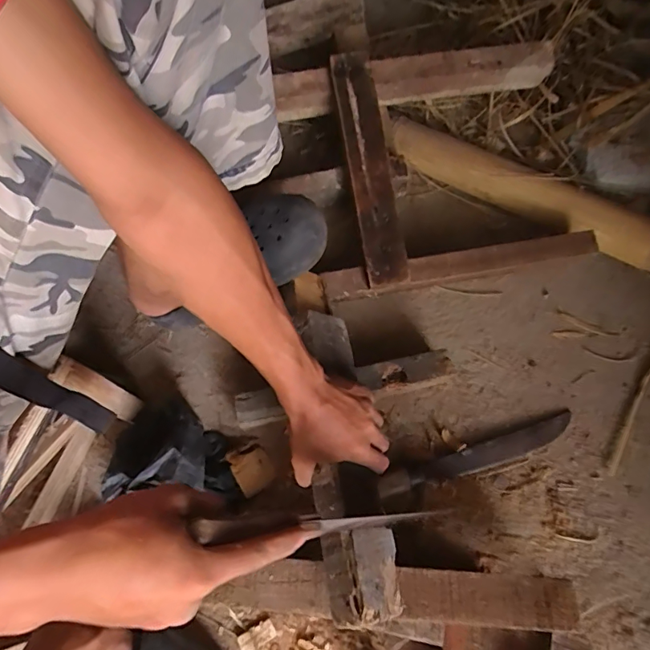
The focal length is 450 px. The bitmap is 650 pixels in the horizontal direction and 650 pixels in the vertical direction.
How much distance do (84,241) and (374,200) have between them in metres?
0.42

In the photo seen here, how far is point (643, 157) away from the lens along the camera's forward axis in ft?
2.52

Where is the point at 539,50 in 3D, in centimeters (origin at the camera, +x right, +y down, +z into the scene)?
(34.1, -43.7, 70.9)

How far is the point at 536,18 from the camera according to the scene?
0.82 meters

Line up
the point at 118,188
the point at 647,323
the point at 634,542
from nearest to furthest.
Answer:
the point at 118,188 < the point at 634,542 < the point at 647,323

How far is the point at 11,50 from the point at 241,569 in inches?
12.01

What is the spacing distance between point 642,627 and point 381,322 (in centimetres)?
49.8

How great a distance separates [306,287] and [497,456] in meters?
0.35

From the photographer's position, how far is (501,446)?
620mm

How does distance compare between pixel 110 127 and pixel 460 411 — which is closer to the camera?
pixel 110 127

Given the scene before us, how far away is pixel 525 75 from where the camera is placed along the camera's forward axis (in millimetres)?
750

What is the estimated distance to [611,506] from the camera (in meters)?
0.59

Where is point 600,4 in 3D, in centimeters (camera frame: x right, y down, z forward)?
(50.7, -58.9, 81.8)

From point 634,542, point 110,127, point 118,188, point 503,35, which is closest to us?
point 110,127

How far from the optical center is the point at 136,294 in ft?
1.79

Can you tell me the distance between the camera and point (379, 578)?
0.43m

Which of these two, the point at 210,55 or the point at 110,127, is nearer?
the point at 110,127

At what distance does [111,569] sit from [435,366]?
1.476 feet

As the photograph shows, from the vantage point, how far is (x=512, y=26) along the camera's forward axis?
0.83m

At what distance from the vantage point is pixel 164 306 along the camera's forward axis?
1.830 ft

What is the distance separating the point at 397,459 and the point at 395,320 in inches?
8.47

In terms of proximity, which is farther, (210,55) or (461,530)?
(461,530)

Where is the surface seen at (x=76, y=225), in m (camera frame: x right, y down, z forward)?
(-0.186, -0.075, 0.341)
